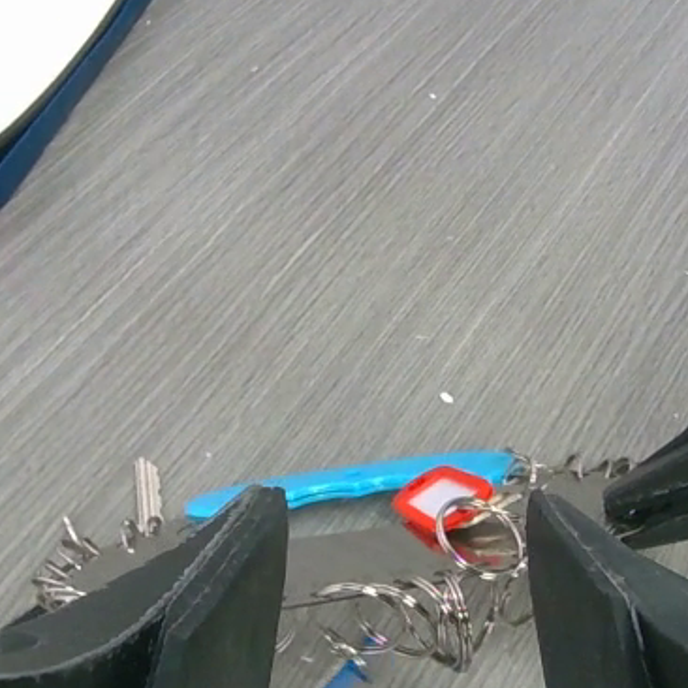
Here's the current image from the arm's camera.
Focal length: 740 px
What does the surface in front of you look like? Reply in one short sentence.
It is a grey surface with a streaky, wood-like grain.
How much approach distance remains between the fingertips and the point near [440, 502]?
Along the tool axis, the point near [440, 502] sits beyond the tool tip by 4.0 centimeters.
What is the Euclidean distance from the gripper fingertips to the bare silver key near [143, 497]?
The bare silver key near [143, 497] lies roughly 15.5 centimeters from the fingertips.
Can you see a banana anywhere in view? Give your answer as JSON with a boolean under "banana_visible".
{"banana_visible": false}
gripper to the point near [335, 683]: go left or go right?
The point near [335, 683] lies to the gripper's left.
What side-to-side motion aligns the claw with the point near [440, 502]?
Relative to the jaws, the side-to-side position of the point near [440, 502] is 0.9 centimeters right.
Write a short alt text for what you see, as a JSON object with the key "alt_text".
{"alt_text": "Black gripper fingers over metal rings, a red tag with a white label and a long bright blue item on a grey surface"}
